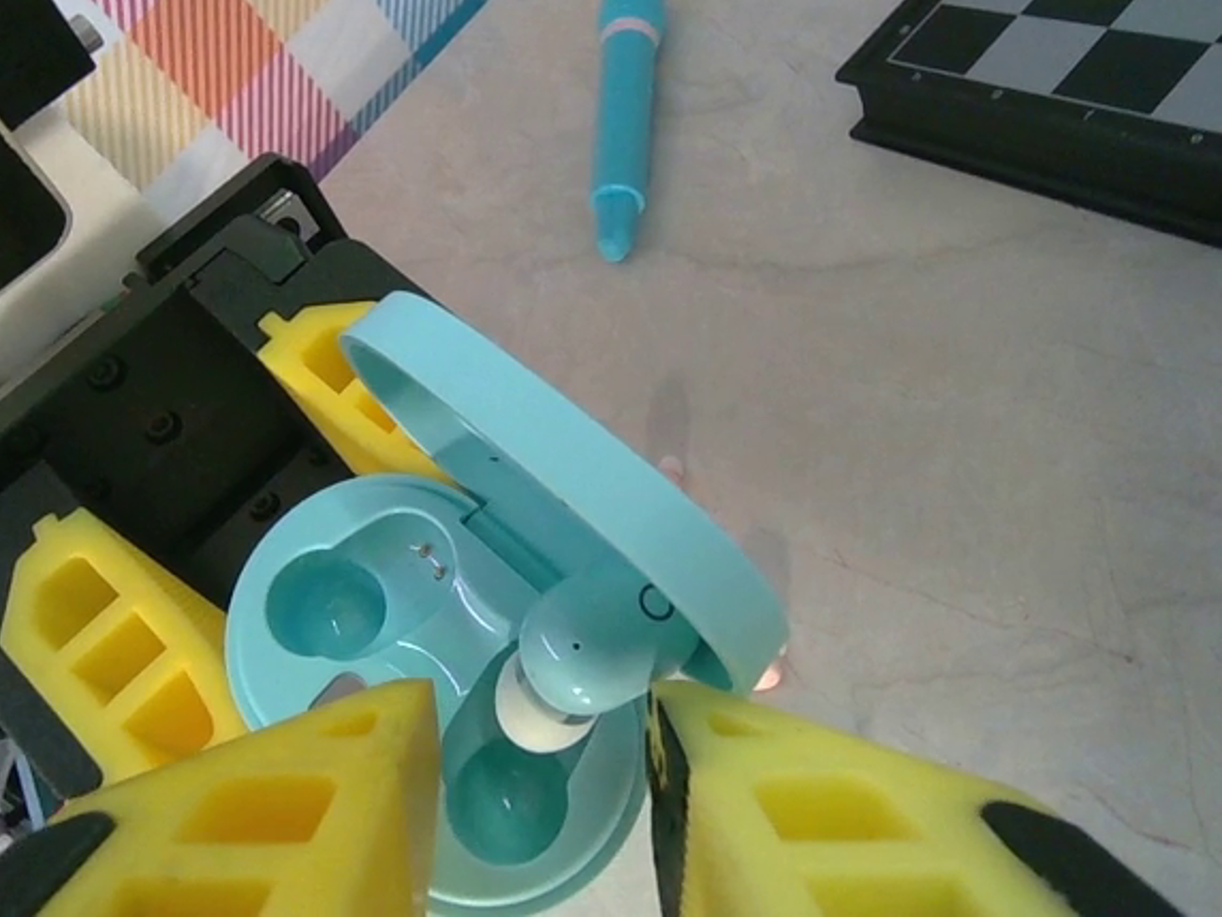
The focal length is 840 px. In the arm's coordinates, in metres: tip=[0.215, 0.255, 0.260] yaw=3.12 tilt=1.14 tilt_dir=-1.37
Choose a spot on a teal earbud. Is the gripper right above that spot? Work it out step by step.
Teal earbud: pixel (592, 650)
Where the gripper would land: (541, 723)
Gap right in the picture ≈ 0.010 m
Gap up in the picture ≈ 0.003 m
Picture right, in the arm's axes = (cos(yaw), sin(yaw)) = (cos(3.12), sin(3.12)) = (-1.000, 0.022)
Picture up, in the arm's axes = (-sin(yaw), cos(yaw)) = (-0.022, -1.000)
Move = gap right × picture right + gap up × picture up = 0.010 × (-1.000, 0.022) + 0.003 × (-0.022, -1.000) = (-0.010, -0.003) m
Target = tip + move = (0.215, 0.255) + (-0.010, -0.003) = (0.205, 0.252) m
Length of the move = √((-0.010)² + (-0.003)²) = 0.010 m
Lined up (within 0.02 m)? 0.010 < 0.02, so yes
